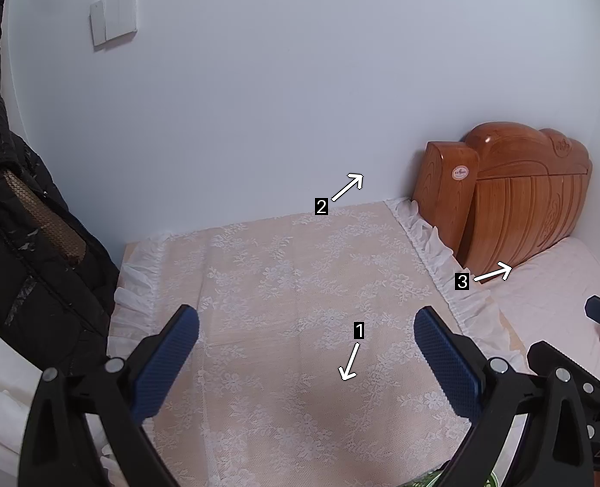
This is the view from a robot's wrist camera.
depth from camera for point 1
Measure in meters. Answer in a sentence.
That's 0.357 m.
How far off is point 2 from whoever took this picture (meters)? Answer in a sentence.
It's roughly 0.610 m from the lens.
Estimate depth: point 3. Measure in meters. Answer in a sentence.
It's about 0.848 m away.
